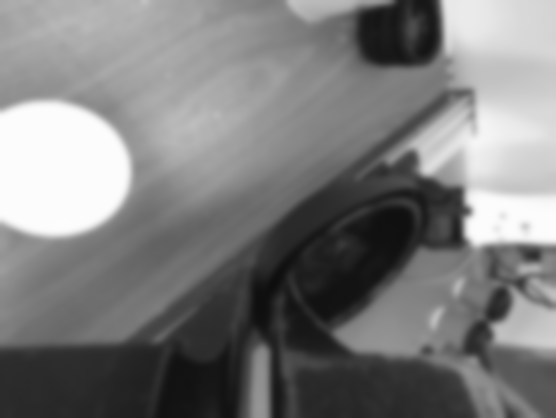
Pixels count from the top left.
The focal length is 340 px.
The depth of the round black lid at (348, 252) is 6.5 inches.
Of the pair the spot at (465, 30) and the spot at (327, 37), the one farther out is the spot at (465, 30).
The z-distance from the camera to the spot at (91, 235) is 13.0 inches.
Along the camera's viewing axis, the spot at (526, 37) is 21.0 inches out.
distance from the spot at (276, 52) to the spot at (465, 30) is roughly 16.3 inches
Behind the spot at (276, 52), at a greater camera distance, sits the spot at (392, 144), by 6.7 inches.
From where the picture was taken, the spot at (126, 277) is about 14.2 inches away.
